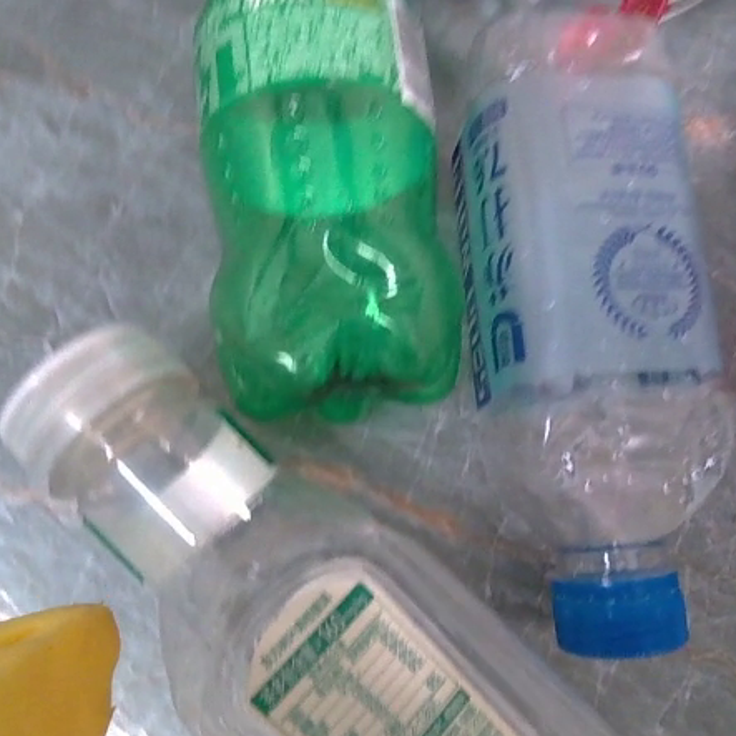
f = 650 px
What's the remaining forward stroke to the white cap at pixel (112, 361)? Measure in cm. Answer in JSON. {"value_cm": 6.3}
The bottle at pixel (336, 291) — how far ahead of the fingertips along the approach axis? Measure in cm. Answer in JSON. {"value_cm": 6.7}
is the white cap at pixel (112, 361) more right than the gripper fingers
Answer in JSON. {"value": false}
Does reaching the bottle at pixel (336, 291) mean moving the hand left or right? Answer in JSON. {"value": "left"}
